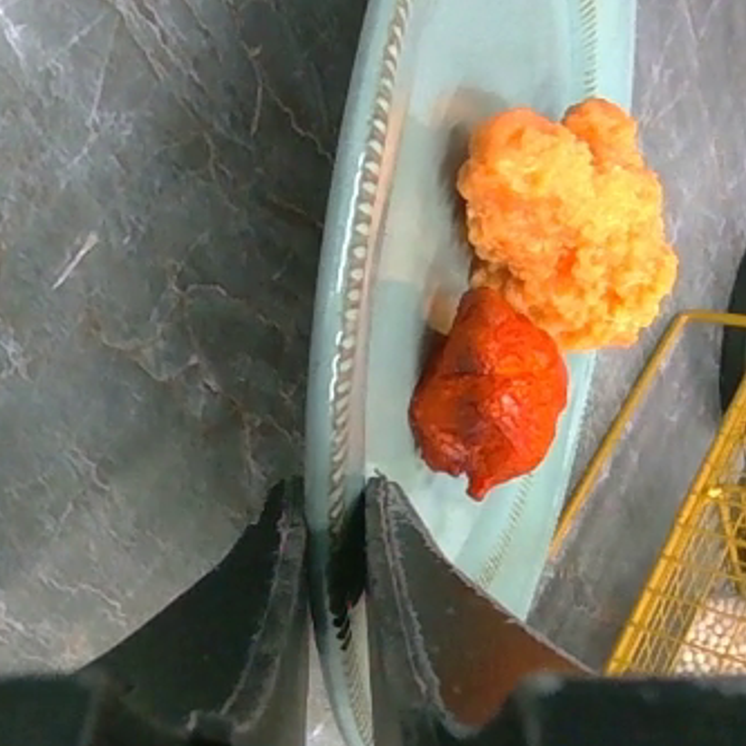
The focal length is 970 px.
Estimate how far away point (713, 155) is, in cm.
38.7
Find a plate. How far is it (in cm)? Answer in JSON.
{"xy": [500, 16], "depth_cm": 21.4}
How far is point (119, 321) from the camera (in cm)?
18.3
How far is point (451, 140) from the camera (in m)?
0.210
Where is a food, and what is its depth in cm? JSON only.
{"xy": [493, 390], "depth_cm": 20.5}
